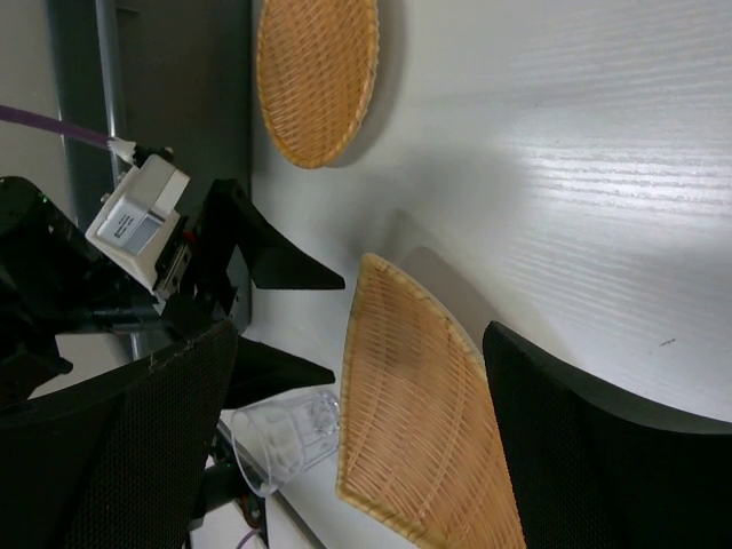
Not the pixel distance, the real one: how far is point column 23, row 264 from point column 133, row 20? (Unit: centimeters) about 24.5 centimeters
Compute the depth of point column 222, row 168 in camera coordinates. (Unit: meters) about 0.486 meters
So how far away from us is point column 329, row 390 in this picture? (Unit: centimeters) about 45.7 centimeters
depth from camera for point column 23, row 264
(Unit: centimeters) about 25.0 centimeters
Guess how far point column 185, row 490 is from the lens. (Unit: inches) about 4.3 inches
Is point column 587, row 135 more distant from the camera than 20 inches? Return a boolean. false
